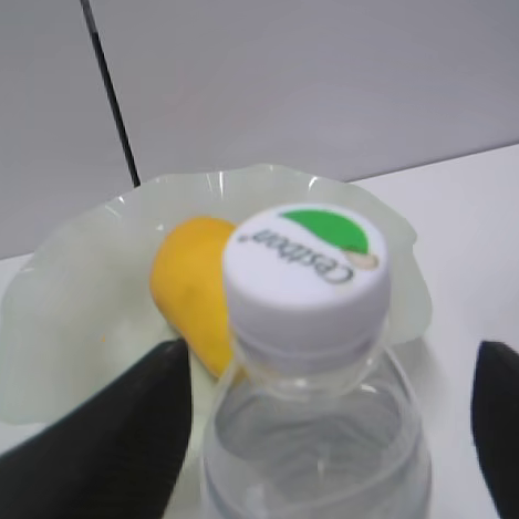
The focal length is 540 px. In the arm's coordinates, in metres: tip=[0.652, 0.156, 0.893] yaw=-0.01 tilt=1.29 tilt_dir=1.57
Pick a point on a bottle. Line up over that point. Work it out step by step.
Bottle: at (313, 435)
Going straight down, the gripper lands at: (330, 395)
Offset right in the picture ≈ -0.004 m
Offset up in the picture ≈ -0.007 m
Picture right, in the arm's axes = (cos(yaw), sin(yaw)) = (cos(-0.01), sin(-0.01)) = (1.000, -0.010)
Picture up, in the arm's axes = (-sin(yaw), cos(yaw)) = (0.010, 1.000)
Move = offset right * picture right + offset up * picture up = -0.004 * (1.000, -0.010) + (-0.007) * (0.010, 1.000) = (-0.004, -0.007) m
Goal = tip + move = (0.652, 0.156) + (-0.004, -0.007) = (0.648, 0.149) m
Length of the move = sqrt((-0.004)^2 + (-0.007)^2) = 0.008 m
Already lined up (within 0.02 m)? 0.008 < 0.02, so yes
